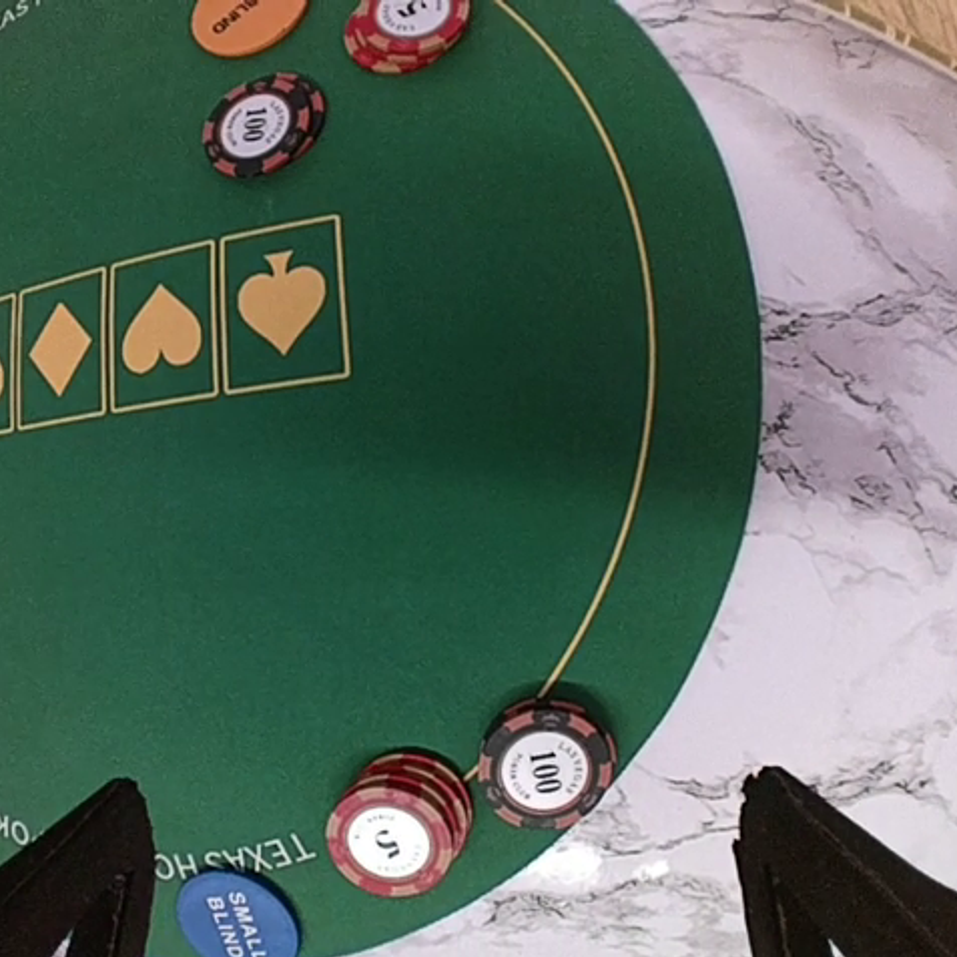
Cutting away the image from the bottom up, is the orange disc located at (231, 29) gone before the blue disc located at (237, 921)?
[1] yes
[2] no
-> 2
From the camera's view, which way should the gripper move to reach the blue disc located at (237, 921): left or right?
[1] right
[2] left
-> 2
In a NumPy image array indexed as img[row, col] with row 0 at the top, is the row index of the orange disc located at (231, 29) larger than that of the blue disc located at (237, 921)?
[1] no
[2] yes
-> 1
